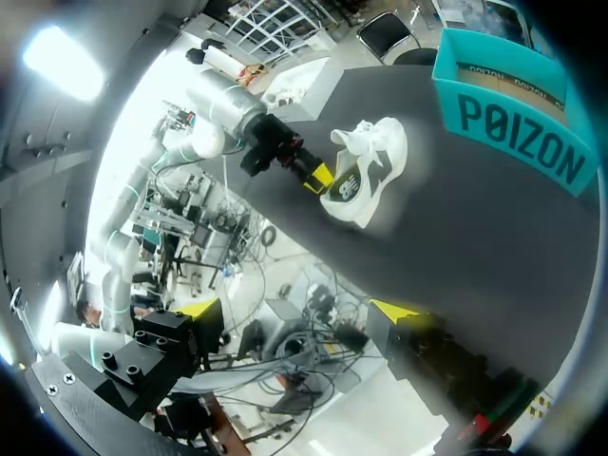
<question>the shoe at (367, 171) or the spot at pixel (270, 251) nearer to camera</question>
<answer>shoe at (367, 171)</answer>
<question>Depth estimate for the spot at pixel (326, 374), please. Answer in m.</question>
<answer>0.797</answer>
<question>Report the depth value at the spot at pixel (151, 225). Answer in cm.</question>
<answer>183.5</answer>
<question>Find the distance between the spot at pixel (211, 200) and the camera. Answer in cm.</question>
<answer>311.3</answer>
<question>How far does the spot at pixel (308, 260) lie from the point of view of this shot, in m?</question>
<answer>1.506</answer>
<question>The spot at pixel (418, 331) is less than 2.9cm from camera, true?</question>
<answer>no</answer>
